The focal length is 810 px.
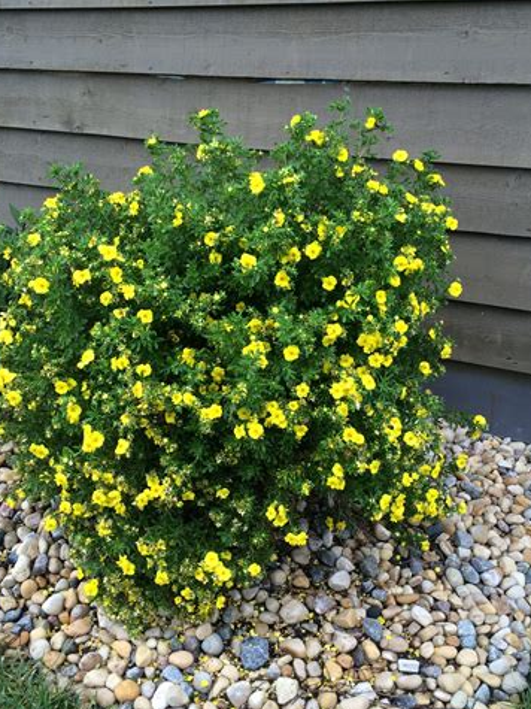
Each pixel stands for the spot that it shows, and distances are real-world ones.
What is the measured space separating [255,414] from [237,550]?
16.6 inches

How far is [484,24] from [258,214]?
1117 mm

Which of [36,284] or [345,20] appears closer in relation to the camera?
[36,284]

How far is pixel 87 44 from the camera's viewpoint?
3.40 metres

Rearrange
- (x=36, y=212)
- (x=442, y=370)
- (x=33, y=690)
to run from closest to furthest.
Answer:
(x=33, y=690), (x=442, y=370), (x=36, y=212)

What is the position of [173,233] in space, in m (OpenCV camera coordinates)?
(-0.24, -0.31, 2.12)

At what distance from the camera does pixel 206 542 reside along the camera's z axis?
6.79ft

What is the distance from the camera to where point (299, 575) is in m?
2.31

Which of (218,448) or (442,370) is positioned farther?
(442,370)

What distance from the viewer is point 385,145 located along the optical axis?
294cm

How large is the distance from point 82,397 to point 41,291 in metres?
0.29

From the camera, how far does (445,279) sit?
298 cm

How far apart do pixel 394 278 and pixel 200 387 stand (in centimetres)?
58

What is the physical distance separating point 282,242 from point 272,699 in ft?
3.67

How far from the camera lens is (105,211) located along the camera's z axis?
2355 mm

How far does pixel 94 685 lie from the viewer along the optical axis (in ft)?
6.67

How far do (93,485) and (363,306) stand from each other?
0.83m

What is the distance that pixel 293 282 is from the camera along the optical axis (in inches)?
83.8

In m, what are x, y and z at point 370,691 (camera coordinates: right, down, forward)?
(0.26, 0.83, 2.00)

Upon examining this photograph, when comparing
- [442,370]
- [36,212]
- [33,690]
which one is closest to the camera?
[33,690]

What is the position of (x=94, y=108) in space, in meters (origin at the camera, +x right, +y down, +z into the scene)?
(-0.73, -1.04, 3.46)

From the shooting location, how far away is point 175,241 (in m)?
2.13

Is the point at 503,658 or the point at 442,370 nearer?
the point at 503,658
